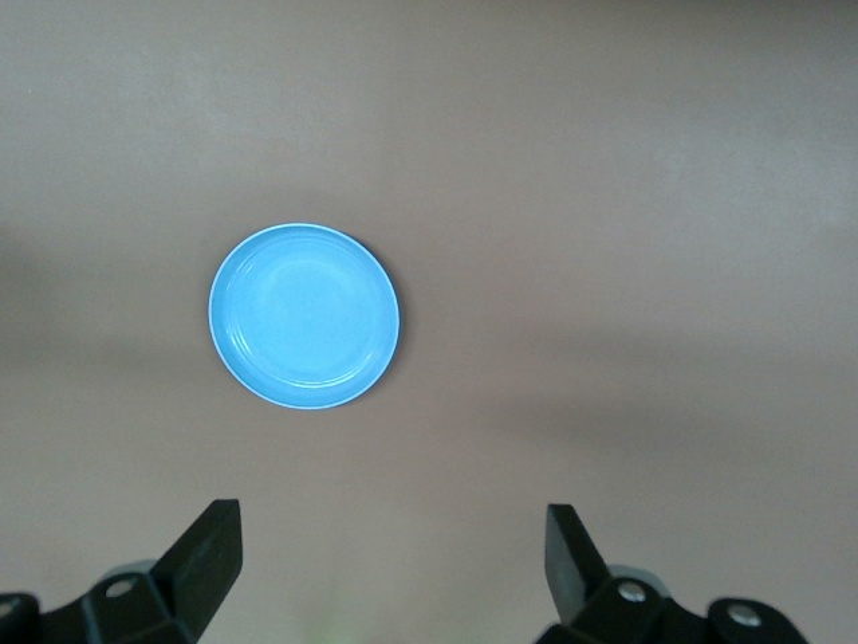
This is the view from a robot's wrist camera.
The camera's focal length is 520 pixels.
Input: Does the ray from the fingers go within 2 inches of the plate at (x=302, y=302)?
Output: No.
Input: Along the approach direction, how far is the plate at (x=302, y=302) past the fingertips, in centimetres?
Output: Approx. 39.3 centimetres.
